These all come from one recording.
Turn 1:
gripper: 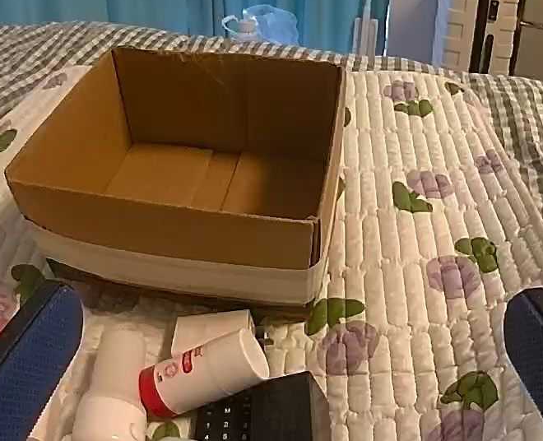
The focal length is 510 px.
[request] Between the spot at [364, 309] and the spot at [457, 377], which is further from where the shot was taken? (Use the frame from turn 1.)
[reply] the spot at [364, 309]
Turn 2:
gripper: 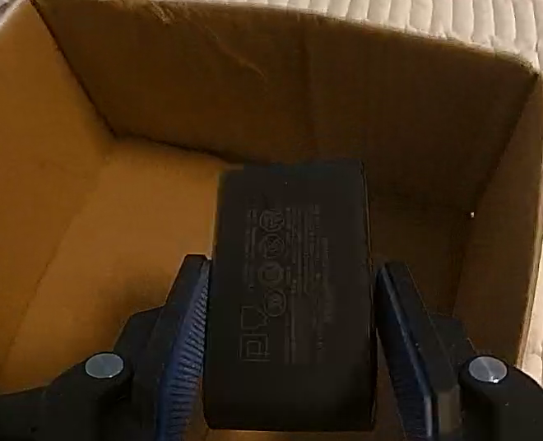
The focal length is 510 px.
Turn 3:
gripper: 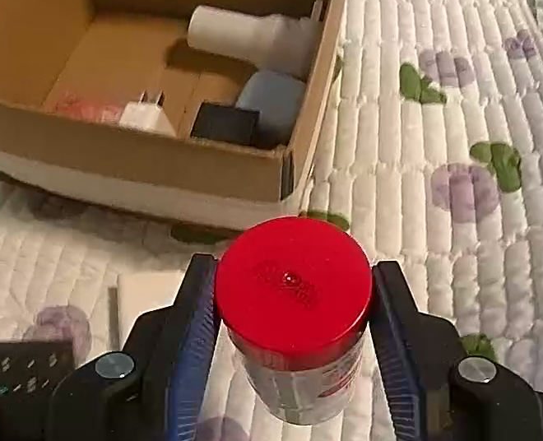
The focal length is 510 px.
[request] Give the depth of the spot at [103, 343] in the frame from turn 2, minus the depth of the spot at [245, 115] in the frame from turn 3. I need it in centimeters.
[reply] -6.9 centimetres
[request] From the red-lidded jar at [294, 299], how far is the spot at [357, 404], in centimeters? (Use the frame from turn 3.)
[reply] about 15.7 centimetres
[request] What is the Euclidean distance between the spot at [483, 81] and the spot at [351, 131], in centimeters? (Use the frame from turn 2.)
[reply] about 6.3 centimetres
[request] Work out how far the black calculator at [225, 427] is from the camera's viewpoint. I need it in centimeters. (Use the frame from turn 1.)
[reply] about 29.5 centimetres
